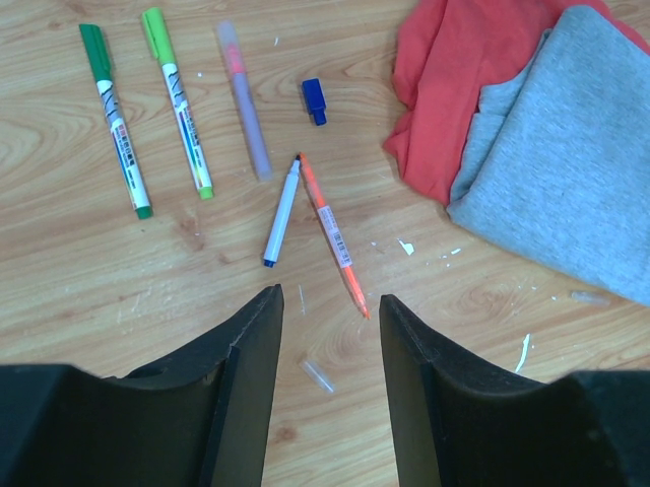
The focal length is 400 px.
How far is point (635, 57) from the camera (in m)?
0.31
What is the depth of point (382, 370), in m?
0.32
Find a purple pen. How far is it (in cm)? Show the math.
Pixel: (226, 35)
Edges: (223, 21), (267, 180)
Apparent span = sqrt((267 - 223)^2 + (180 - 21)^2) = 165 px
True span ≈ 12.1 cm
Depth = focal length * true span / apparent span = 400 * 12.1 / 165 = 29.3 cm
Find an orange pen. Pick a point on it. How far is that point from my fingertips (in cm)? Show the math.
Where the fingertips would meet: at (329, 296), depth ≈ 14.9 cm
Orange pen: at (337, 246), depth ≈ 30.2 cm
Ahead = object depth - fingertip depth = 30.2 - 14.9 = 15.3 cm
Right of the fingertips ≈ 0.6 cm
Down from the fingertips ≈ -1.9 cm
Distance = sqrt(ahead^2 + right^2 + down^2) = sqrt(15.3^2 + 0.6^2 + (-1.9)^2) = 15.4 cm
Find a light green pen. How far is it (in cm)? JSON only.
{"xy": [152, 17], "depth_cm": 27.9}
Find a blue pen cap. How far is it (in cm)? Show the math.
Pixel: (312, 91)
Edges: (309, 79), (321, 124)
Apparent span = sqrt((321 - 309)^2 + (124 - 79)^2) = 47 px
True span ≈ 3.4 cm
Depth = focal length * true span / apparent span = 400 * 3.4 / 47 = 28.9 cm
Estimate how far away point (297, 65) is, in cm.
30.7
